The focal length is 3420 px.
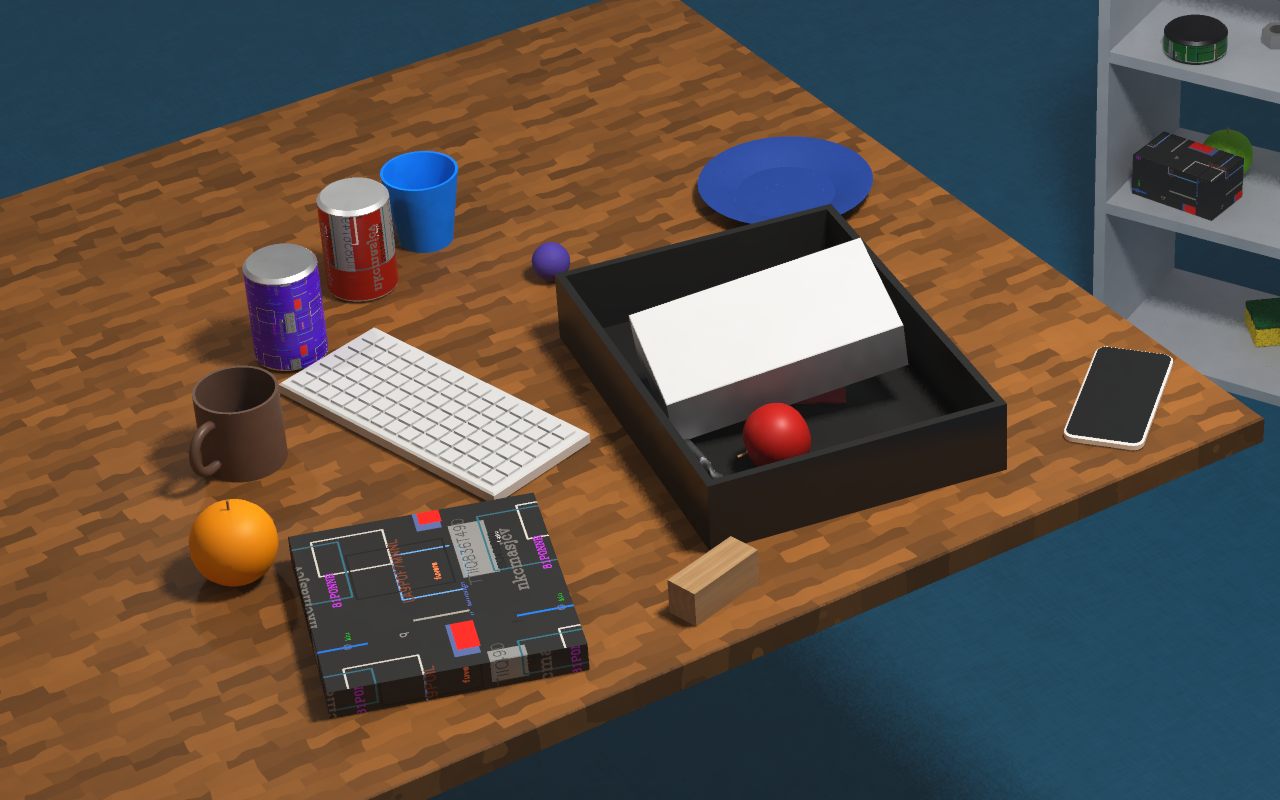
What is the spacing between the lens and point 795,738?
424.3cm

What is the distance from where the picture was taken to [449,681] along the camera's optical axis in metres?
2.969

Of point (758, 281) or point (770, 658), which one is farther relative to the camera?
point (770, 658)

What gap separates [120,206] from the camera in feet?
12.152

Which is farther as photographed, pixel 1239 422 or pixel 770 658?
pixel 770 658

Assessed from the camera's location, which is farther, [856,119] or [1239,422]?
[856,119]

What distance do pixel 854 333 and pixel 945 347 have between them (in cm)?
9.2

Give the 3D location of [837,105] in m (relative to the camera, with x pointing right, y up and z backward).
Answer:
(0.320, 0.477, -5.545)

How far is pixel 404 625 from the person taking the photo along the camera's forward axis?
301.6 centimetres

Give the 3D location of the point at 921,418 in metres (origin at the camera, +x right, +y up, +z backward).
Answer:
(0.270, -0.018, -3.282)

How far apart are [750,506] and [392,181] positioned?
0.679 meters

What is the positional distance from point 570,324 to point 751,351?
233 mm

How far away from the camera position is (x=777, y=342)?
3.240 meters

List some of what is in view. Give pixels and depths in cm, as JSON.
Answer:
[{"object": "box", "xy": [769, 339], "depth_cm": 324.4}, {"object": "keyboard", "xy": [435, 415], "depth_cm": 330.8}]

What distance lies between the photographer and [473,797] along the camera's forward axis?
164.80 inches

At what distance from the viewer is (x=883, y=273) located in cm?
336.5

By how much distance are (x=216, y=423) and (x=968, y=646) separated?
143.8cm

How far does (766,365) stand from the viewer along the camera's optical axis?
3225 millimetres
